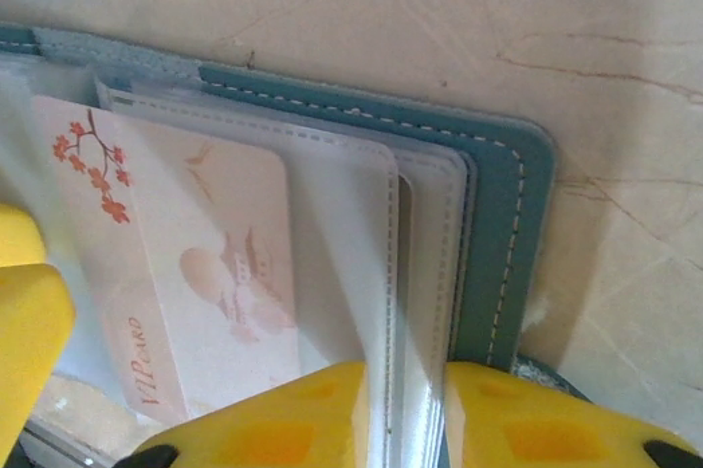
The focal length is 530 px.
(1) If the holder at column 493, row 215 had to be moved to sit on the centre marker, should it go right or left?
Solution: Left
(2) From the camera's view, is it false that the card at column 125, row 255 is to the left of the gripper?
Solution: No
